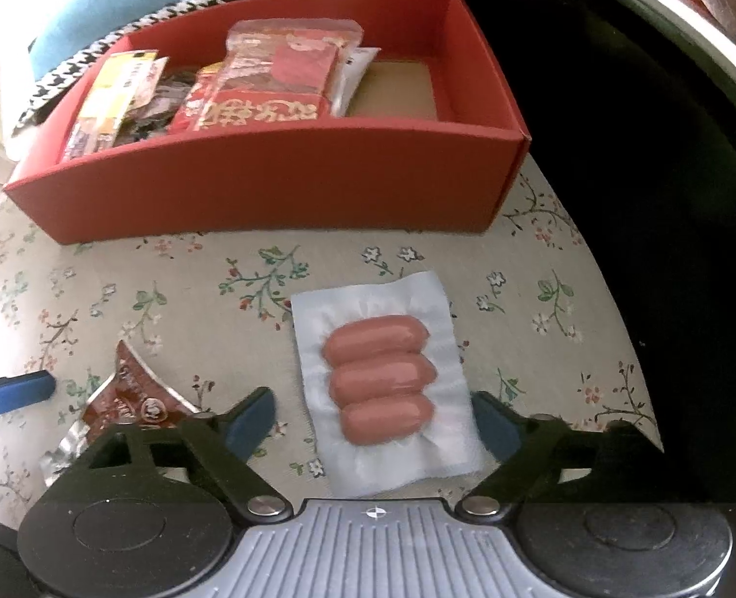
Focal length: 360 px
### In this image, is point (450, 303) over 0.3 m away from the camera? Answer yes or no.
no

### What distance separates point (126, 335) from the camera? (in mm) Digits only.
165

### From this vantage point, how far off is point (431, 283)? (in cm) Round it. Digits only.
17

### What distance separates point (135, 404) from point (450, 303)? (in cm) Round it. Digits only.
16

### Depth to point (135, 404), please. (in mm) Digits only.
139

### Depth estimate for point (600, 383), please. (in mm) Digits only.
157

